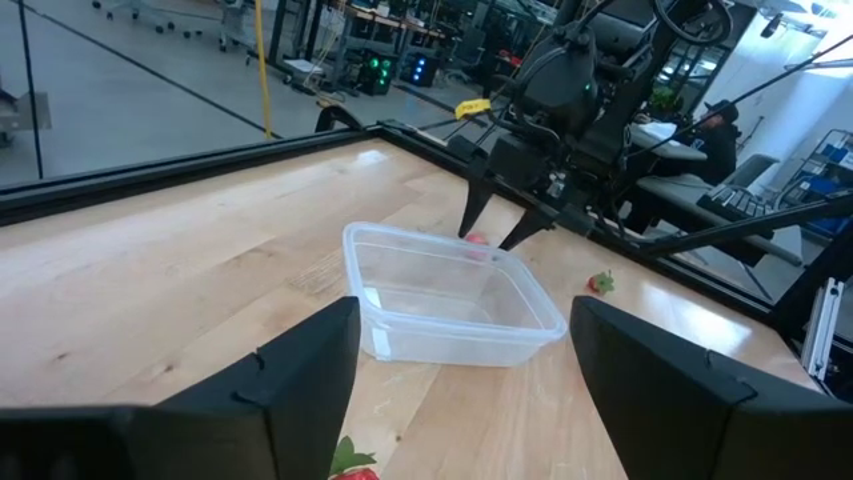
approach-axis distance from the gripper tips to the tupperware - 27 cm
